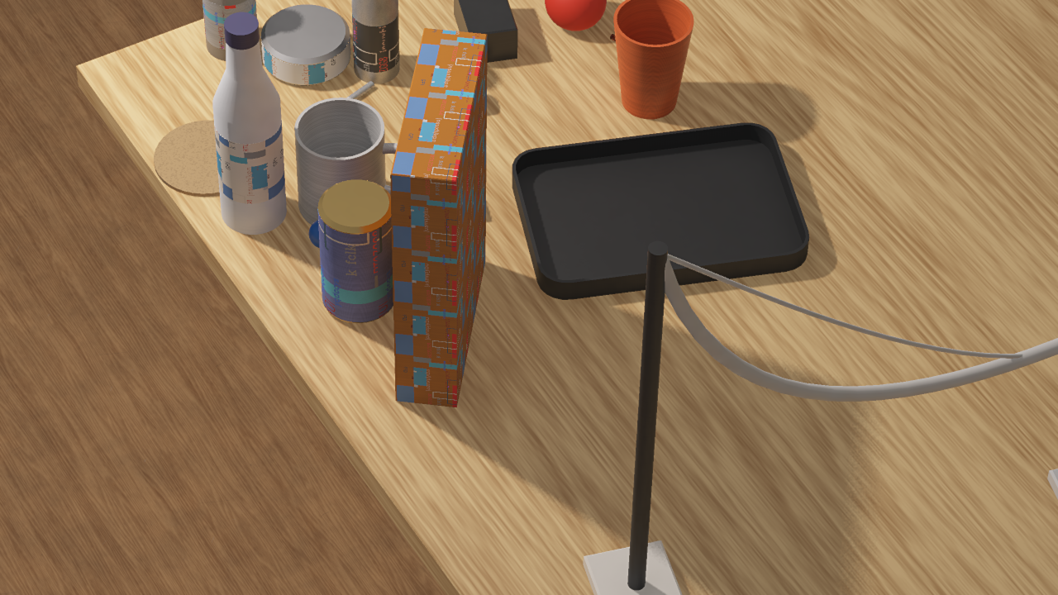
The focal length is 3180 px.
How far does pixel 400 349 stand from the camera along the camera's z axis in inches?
106.83

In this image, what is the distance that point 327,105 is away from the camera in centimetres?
288.9

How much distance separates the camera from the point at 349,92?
3.03 metres

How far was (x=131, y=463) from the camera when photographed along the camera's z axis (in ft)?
12.69

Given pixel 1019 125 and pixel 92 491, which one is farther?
pixel 92 491

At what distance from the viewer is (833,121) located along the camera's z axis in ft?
9.89

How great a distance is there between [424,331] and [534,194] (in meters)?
0.29

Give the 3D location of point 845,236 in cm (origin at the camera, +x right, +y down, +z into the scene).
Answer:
(29.0, -5.6, 290.9)

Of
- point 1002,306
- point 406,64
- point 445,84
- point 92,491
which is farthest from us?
point 92,491

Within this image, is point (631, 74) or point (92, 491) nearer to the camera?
point (631, 74)

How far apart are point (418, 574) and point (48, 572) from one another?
1.432ft

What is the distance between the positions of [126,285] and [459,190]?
5.079 ft

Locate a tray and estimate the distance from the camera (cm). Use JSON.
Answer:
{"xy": [658, 195], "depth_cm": 293.8}

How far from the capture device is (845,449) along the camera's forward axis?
2.73 m

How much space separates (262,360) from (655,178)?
3.745ft

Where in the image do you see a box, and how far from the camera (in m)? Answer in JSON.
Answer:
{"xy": [439, 216], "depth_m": 2.589}

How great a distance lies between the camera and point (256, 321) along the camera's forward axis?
2843mm

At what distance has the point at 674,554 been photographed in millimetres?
2653

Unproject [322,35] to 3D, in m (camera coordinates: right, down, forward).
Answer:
(-0.197, -0.249, 3.033)
